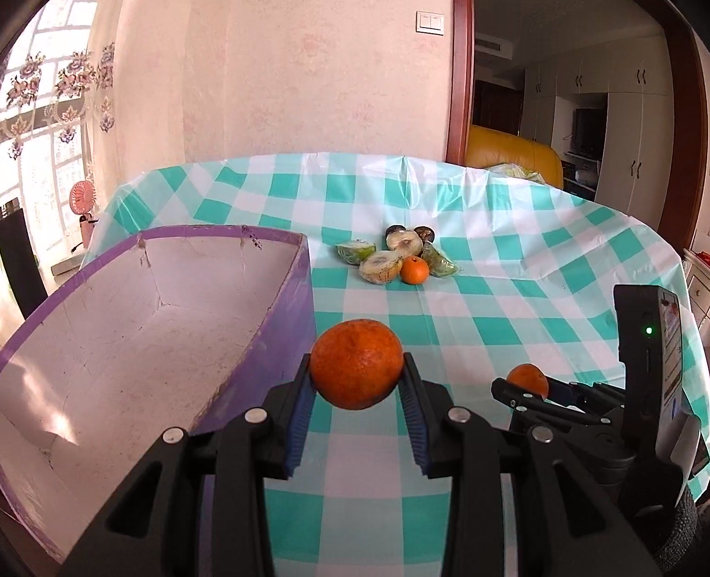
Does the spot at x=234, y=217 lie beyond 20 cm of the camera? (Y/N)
Y
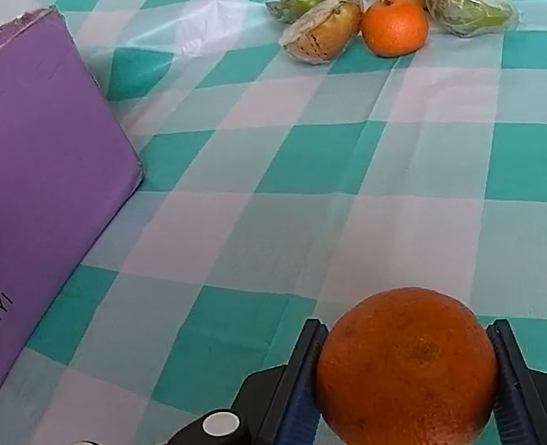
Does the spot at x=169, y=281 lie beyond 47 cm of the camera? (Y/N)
N
